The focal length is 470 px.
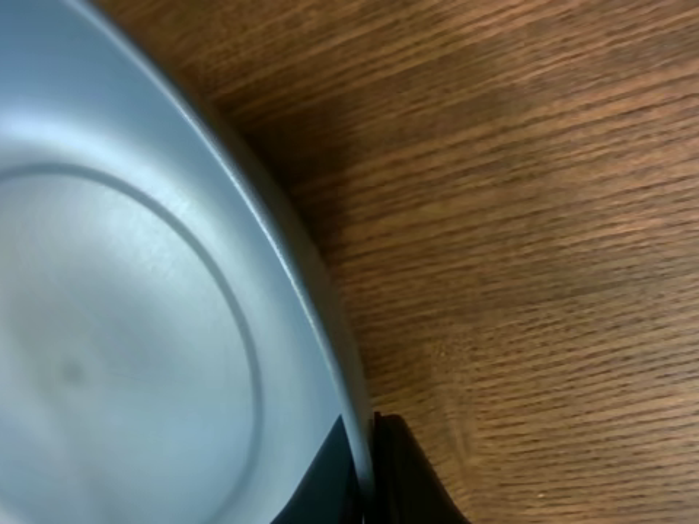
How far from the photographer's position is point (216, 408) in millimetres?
132

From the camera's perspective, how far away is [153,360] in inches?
5.34

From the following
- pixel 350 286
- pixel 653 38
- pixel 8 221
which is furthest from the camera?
pixel 8 221

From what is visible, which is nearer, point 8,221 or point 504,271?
point 504,271

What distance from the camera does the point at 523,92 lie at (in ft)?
0.308

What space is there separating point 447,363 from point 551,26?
0.075m

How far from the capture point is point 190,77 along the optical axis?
115 mm

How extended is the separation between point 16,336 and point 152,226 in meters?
0.064

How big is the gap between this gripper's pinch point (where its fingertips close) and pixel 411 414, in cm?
2.3

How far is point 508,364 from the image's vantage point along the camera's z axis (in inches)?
4.17

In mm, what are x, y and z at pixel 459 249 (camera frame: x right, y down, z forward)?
(25, -3, 104)

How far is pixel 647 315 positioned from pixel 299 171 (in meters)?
0.083

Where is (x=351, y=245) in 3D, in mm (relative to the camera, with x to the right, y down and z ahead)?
(1, -4, 111)

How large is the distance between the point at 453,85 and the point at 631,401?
7.9 centimetres

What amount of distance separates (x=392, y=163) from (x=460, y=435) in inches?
2.64

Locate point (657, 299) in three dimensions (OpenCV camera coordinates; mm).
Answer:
(64, 8, 94)

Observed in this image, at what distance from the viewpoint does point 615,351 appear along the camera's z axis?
99 millimetres

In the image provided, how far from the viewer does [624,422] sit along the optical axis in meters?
0.101

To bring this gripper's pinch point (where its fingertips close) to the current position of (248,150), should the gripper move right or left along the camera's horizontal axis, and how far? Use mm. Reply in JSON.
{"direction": "left", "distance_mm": 29}

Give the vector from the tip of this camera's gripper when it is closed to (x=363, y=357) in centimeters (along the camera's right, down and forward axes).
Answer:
(-0.3, -1.1, 2.1)

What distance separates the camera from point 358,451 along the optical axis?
0.074 meters

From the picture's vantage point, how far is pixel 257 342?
0.123 metres

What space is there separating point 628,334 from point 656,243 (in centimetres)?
2.0

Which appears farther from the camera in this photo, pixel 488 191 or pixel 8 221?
pixel 8 221

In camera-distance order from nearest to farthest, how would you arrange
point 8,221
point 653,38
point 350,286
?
point 653,38 < point 350,286 < point 8,221

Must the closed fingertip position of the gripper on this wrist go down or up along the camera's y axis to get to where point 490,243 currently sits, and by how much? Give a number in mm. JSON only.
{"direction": "up", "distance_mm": 38}
